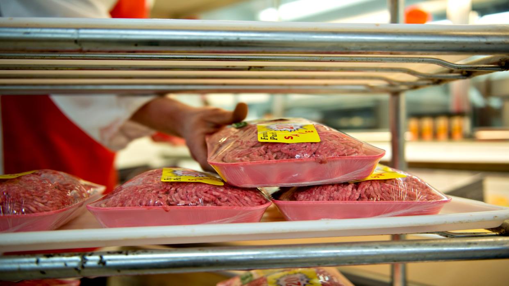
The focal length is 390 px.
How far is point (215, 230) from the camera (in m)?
0.506
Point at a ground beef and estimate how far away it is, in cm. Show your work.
Pixel: (178, 193)
Edges: (107, 194), (265, 199)
Apparent size = √((265 - 107)² + (199 - 194)²) = 158 px
Real size ≈ 23.8 cm
Depth = focal length · real size / apparent size = 390 · 23.8 / 158 = 58.7 cm
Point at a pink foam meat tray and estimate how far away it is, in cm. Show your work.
Pixel: (173, 215)
Edges: (94, 215), (263, 212)
Apparent size = √((263 - 94)² + (215 - 212)²) = 169 px
Real size ≈ 24.5 cm
Depth = focal length · real size / apparent size = 390 · 24.5 / 169 = 56.5 cm
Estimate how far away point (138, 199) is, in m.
0.574
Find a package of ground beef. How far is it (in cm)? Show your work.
Pixel: (177, 201)
Edges: (87, 206), (267, 199)
Apparent size = √((267 - 87)² + (206 - 199)²) = 180 px
Real size ≈ 26.6 cm
Depth = focal length · real size / apparent size = 390 · 26.6 / 180 = 57.6 cm
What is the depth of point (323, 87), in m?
0.828
